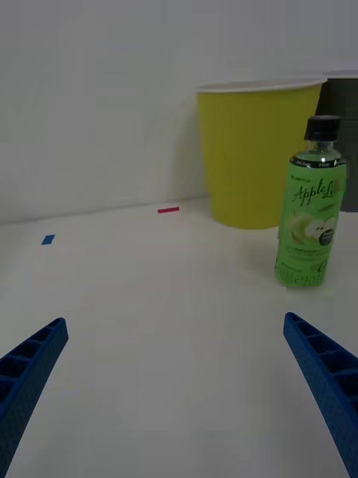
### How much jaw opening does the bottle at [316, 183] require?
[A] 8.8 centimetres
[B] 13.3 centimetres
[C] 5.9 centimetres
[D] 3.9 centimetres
C

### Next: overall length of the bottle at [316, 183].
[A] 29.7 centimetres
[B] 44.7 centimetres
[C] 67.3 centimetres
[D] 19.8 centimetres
D

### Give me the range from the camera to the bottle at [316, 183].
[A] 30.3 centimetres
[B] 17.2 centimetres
A

